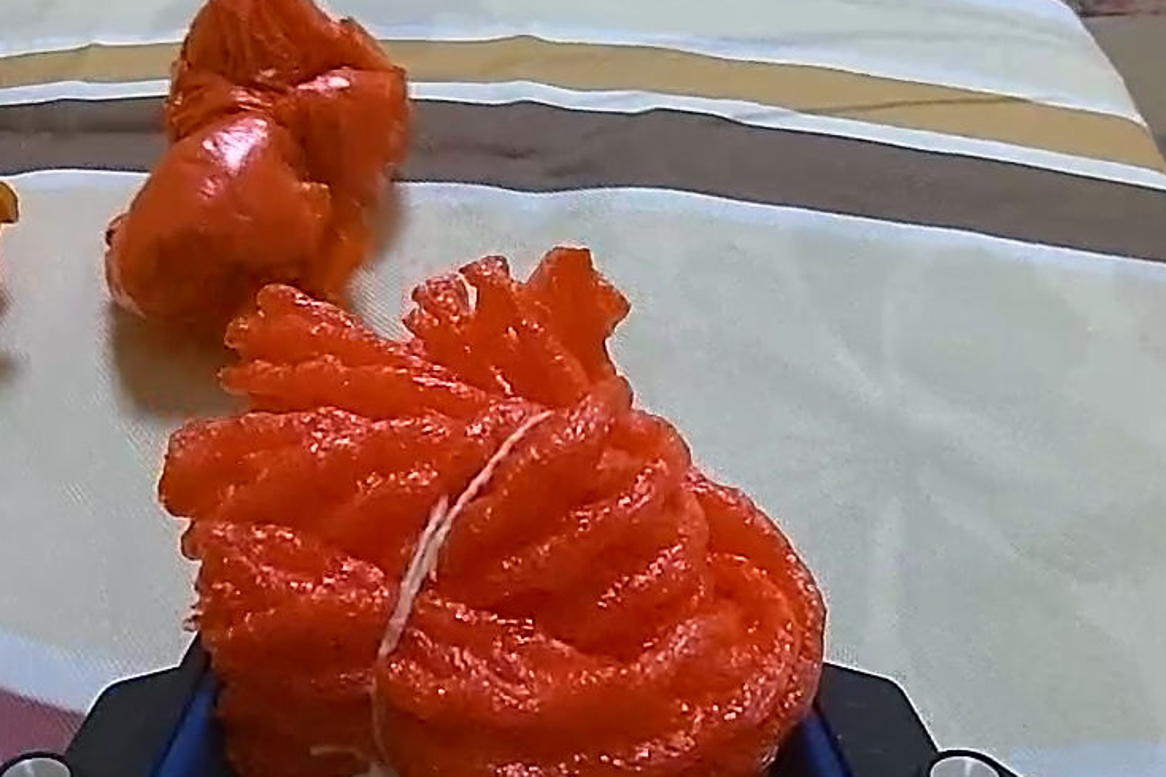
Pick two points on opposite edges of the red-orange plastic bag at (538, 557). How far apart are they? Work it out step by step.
Physical size ≈ 5.5 cm
Edge pixels: (208, 648), (747, 500)
Size in the image = sqrt((747 - 208)^2 + (648 - 500)^2) = 559 px
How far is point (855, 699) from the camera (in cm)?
8.8
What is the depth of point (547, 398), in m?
0.10
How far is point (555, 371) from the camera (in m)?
0.10
